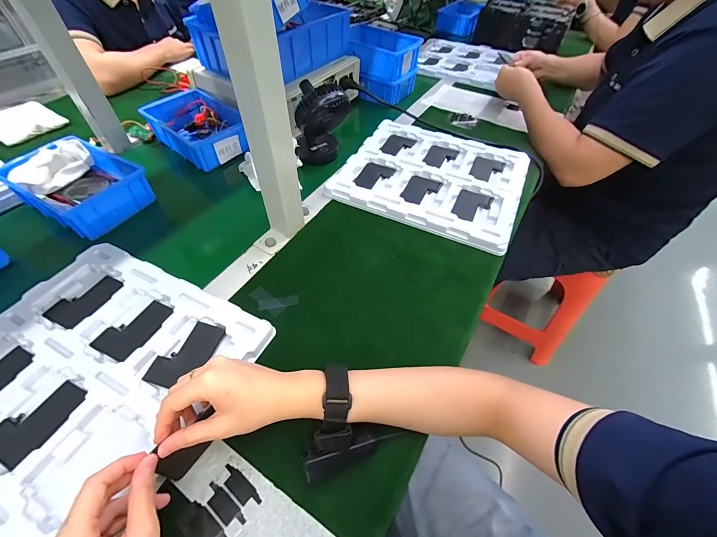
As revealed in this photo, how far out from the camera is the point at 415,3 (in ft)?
4.136

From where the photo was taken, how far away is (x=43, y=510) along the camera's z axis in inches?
10.88

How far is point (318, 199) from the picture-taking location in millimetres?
562

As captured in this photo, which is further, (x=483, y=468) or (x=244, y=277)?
(x=483, y=468)

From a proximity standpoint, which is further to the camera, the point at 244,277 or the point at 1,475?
the point at 244,277

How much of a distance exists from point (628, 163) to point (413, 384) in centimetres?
57.5

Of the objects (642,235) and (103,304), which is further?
(642,235)

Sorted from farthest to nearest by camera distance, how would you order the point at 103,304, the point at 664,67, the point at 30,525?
1. the point at 664,67
2. the point at 103,304
3. the point at 30,525

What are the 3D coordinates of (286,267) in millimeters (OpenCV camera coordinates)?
(-105, -2, 461)

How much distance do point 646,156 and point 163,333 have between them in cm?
77.8

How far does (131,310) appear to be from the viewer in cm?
40.5

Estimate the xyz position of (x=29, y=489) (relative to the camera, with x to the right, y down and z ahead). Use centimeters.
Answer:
(-29.4, 19.8, 28.5)

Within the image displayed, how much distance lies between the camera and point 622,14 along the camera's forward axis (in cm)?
106.6

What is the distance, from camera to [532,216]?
0.728 m

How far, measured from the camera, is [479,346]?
1.257m

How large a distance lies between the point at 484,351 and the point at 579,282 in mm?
489

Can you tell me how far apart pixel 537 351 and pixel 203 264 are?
115.3cm

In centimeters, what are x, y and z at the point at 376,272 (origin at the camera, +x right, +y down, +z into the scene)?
(2.5, 0.5, 45.4)

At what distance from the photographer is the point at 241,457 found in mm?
314

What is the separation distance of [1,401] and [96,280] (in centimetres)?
16.2

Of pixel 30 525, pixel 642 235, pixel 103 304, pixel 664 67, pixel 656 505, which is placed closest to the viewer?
pixel 656 505

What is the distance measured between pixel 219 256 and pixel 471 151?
782mm

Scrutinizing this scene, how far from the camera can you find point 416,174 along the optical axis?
0.592 meters
